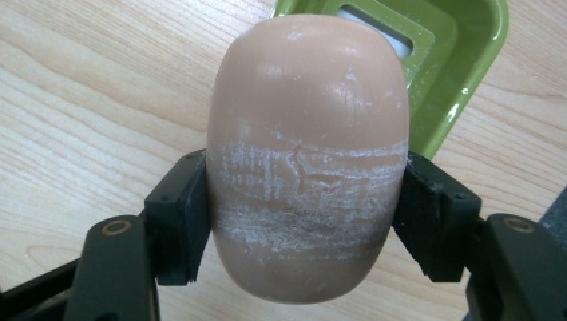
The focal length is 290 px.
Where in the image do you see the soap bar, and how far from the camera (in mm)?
(308, 154), 68 mm

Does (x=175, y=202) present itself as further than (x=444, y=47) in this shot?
No

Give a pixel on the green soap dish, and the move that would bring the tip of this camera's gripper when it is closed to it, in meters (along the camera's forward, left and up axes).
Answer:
[462, 60], offset (0.019, -0.073, 0.052)

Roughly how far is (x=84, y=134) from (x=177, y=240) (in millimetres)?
131

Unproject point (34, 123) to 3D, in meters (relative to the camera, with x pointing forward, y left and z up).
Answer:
(0.160, 0.138, 0.020)

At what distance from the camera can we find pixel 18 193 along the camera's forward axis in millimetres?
170

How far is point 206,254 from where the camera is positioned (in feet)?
0.594

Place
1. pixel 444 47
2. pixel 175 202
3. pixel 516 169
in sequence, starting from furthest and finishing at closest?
pixel 516 169 → pixel 444 47 → pixel 175 202

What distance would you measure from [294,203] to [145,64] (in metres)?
0.125

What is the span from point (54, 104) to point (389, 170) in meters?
0.177

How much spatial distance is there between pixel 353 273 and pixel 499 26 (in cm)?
11.4

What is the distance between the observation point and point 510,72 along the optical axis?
0.523 ft

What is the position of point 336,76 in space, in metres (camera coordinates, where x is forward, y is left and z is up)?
(0.065, -0.012, 0.019)

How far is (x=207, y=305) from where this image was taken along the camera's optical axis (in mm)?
190

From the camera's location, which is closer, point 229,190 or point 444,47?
point 229,190

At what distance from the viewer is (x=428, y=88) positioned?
0.468 ft

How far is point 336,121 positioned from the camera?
0.218 ft

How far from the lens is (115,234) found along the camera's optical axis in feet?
0.210

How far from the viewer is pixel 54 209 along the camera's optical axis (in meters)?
0.172
